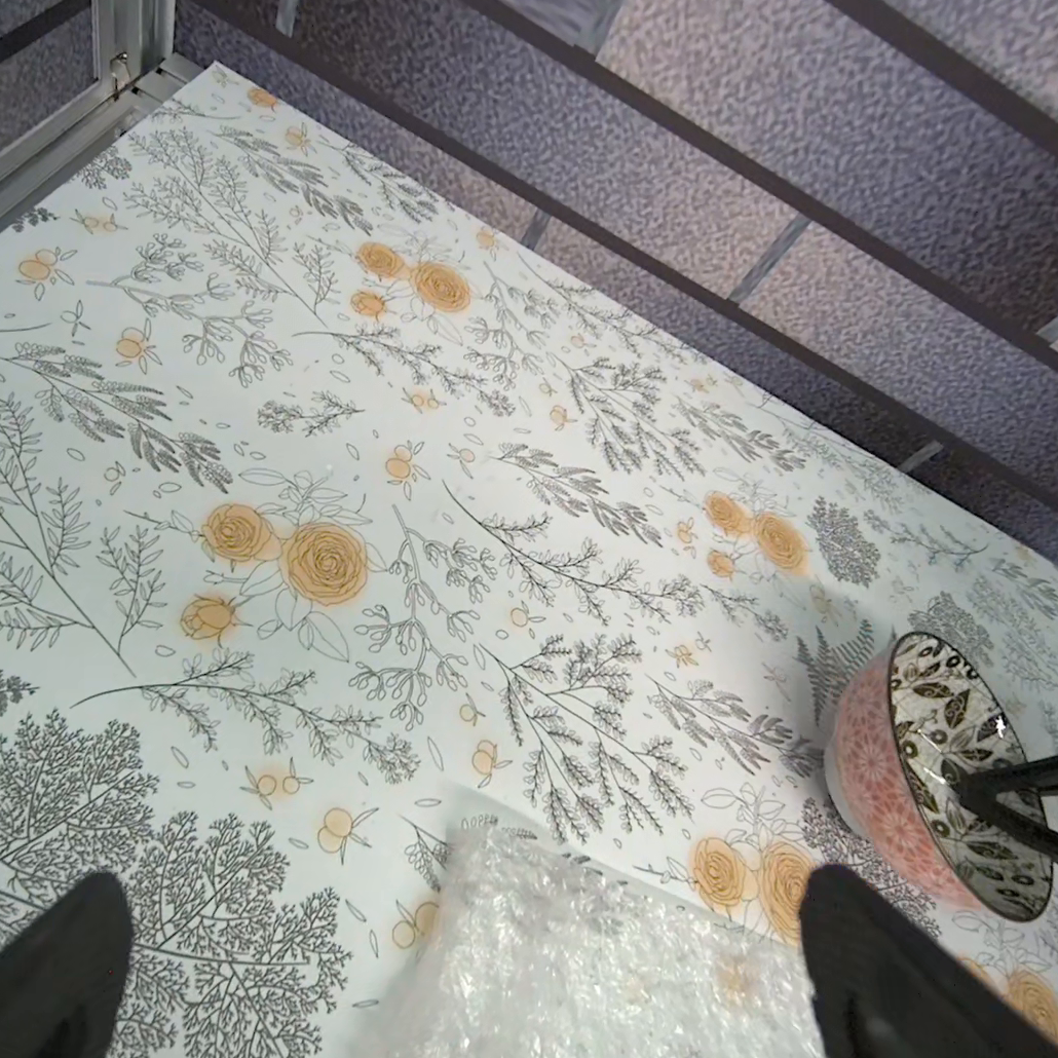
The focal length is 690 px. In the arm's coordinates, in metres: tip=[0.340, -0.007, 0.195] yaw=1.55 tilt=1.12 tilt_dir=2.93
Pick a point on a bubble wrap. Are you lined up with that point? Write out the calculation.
Bubble wrap: at (580, 1003)
Spot straight below the gripper: (258, 970)
Gap right in the image ≈ 0.120 m
Gap up in the image ≈ -0.008 m
Image right, in the arm's axes = (cos(yaw), sin(yaw)) = (cos(1.55), sin(1.55)) = (0.021, 1.000)
Image up, in the arm's axes = (-sin(yaw), cos(yaw)) = (-1.000, 0.021)
Move = gap right × image right + gap up × image up = 0.120 × (0.021, 1.000) + (-0.008) × (-1.000, 0.021) = (0.011, 0.120) m
Target = tip + move = (0.340, -0.007) + (0.011, 0.120) = (0.351, 0.113) m
Distance to move = √(0.011² + 0.120²) = 0.121 m
Lined up (within 0.02 m)? 0.121 ≥ 0.02, so no
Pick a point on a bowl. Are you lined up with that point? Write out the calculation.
Bowl: at (922, 724)
Spot straight below the gripper: (258, 970)
Gap right in the image ≈ 0.305 m
Gap up in the image ≈ 0.102 m
Image right, in the arm's axes = (cos(yaw), sin(yaw)) = (cos(1.55), sin(1.55)) = (0.021, 1.000)
Image up, in the arm's axes = (-sin(yaw), cos(yaw)) = (-1.000, 0.021)
Move = gap right × image right + gap up × image up = 0.305 × (0.021, 1.000) + 0.102 × (-1.000, 0.021) = (-0.096, 0.307) m
Target = tip + move = (0.340, -0.007) + (-0.096, 0.307) = (0.244, 0.300) m
Distance to move = √((-0.096)² + 0.307²) = 0.322 m
Lined up (within 0.02 m)? 0.322 ≥ 0.02, so no
